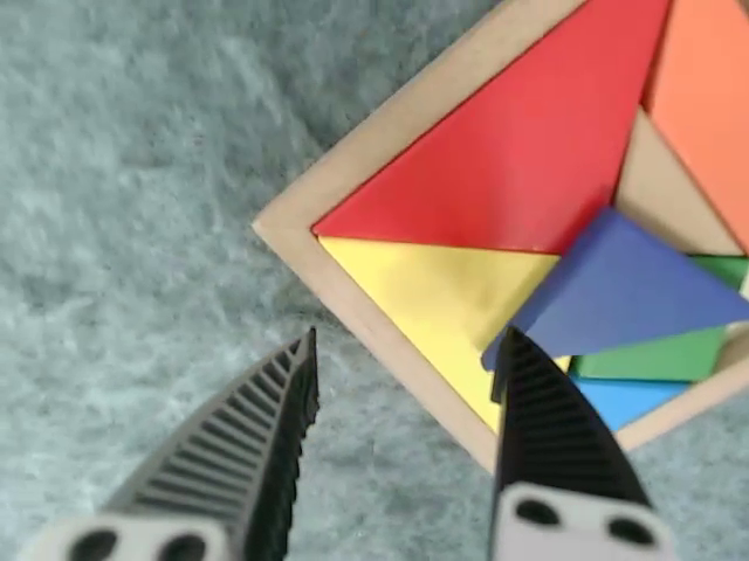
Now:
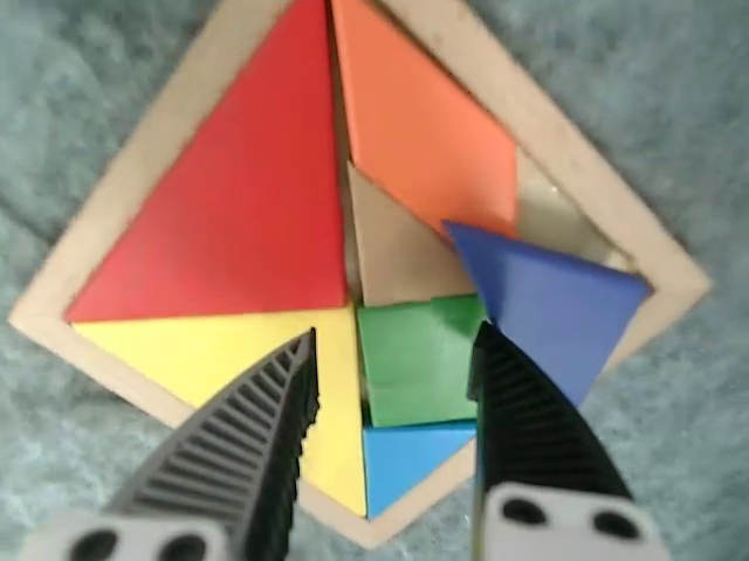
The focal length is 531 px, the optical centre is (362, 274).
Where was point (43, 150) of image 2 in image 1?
[346, 49]
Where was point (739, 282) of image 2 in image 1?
out of view
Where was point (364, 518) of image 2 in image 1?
hidden
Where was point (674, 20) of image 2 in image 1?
out of view
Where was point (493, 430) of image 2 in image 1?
on the gripper
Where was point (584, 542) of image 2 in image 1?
on the gripper
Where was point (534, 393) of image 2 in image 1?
on the gripper
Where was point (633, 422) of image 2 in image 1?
out of view
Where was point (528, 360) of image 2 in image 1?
on the gripper
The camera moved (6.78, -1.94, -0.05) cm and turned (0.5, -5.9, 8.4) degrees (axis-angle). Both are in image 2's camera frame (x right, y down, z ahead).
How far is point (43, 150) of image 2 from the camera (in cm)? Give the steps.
In image 1: (346, 49)
Lens distortion: small
With the camera's turn undone = (346, 49) rotated by (-0.5, 5.9, -8.4) degrees = (368, 55)
Disparity in x = 368 - 43 = 325 px
Pixels from centre = 368 - 362 = 6 px
Depth = (focal length * move right - pixels from centre * move ahead) / disparity = (531 * 6.78 - 6 * (-0.05)) / 325 = (3600.18 - (-0.3)) / 325 = 3600.48 / 325 = 11.1 cm
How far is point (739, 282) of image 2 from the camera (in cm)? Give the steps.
In image 1: out of view, so can't triangulate
Depth by eye: about 12.5 cm
